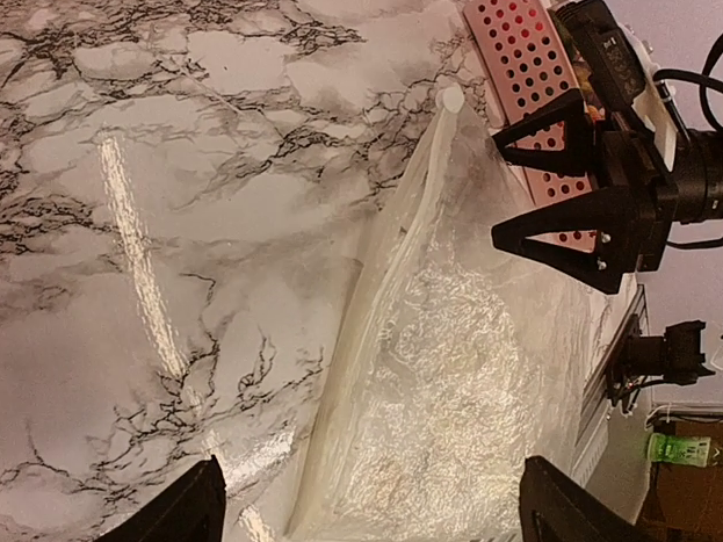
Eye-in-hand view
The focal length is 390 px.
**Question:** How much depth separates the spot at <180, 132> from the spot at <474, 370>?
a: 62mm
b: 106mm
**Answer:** b

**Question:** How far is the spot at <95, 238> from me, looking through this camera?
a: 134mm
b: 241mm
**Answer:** a

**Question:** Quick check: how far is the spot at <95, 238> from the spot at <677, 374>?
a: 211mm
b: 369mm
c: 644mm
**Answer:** c

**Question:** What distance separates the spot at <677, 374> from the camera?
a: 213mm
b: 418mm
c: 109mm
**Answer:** b

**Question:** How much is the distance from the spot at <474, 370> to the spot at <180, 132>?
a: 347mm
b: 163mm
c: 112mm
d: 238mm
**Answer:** d

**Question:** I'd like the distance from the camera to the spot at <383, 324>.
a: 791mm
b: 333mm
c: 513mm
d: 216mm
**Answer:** d

